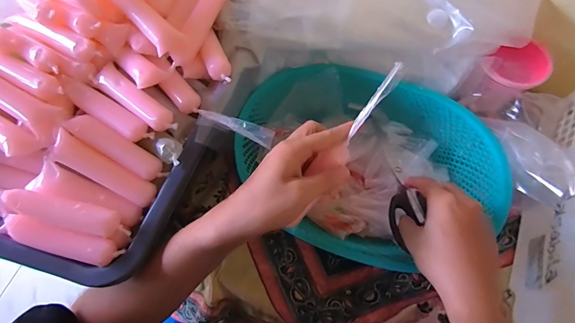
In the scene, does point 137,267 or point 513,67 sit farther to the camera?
point 513,67

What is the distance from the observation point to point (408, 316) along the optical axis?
0.435 m

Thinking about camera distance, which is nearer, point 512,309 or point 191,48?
point 191,48

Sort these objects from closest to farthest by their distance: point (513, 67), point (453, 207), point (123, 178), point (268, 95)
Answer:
point (453, 207), point (123, 178), point (268, 95), point (513, 67)

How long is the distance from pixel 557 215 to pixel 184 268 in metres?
0.411

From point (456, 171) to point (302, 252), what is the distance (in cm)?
22.5

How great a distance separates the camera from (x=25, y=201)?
308 millimetres

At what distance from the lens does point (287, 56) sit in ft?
1.397

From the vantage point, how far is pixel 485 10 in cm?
43.9

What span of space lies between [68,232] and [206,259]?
129 mm

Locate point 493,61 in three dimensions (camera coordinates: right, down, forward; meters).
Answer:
(0.247, -0.121, 0.426)

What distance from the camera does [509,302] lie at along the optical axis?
0.447m

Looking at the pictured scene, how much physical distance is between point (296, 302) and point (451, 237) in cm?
21.4

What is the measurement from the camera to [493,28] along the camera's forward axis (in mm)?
441

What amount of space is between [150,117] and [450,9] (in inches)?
14.85

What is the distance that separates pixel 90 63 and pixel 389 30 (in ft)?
1.149

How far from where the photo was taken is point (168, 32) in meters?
0.356

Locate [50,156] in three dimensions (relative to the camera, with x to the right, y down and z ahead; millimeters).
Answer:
(-238, -5, 331)

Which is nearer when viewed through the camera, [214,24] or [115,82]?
[115,82]

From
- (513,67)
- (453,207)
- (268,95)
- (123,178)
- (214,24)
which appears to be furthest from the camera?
(513,67)

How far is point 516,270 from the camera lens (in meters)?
0.445

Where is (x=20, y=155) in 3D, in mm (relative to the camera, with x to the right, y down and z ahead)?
(-255, -6, 314)

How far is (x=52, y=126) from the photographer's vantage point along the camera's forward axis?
0.327 meters
